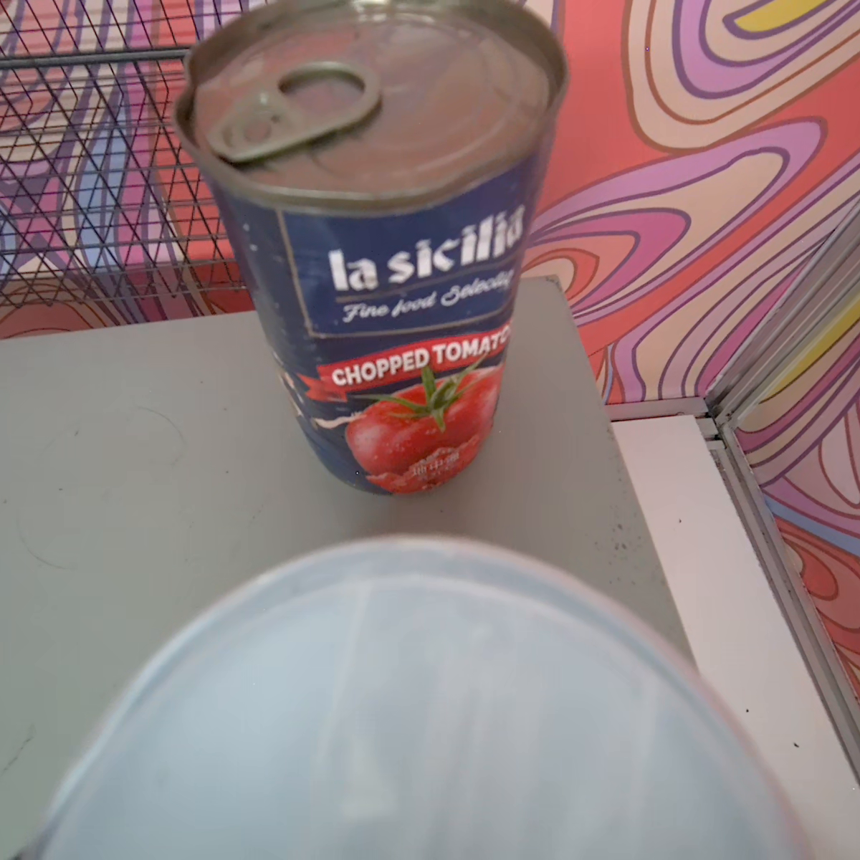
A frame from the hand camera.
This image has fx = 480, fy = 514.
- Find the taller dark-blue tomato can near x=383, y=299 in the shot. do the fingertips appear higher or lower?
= lower
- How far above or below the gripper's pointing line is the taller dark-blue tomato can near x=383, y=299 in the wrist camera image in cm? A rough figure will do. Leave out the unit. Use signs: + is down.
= -7
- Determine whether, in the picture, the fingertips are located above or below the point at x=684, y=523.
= below
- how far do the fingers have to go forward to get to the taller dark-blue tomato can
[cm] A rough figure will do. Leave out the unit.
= 3
